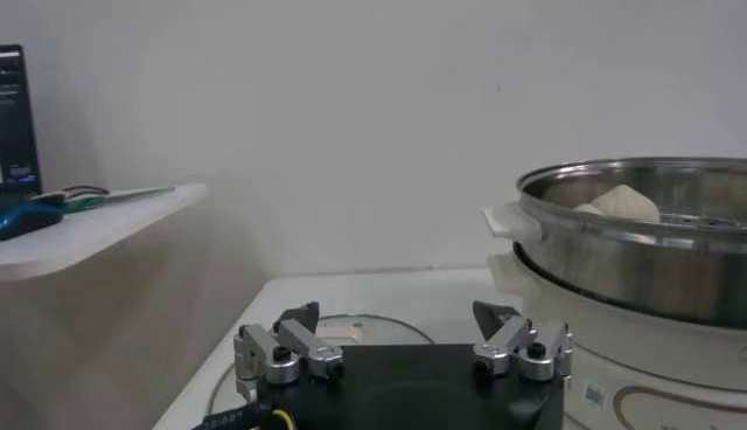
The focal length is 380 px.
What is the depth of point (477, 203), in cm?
70.9
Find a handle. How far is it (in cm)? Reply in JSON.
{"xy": [511, 224], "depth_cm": 37.2}
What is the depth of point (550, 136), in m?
0.664
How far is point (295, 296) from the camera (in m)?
0.692
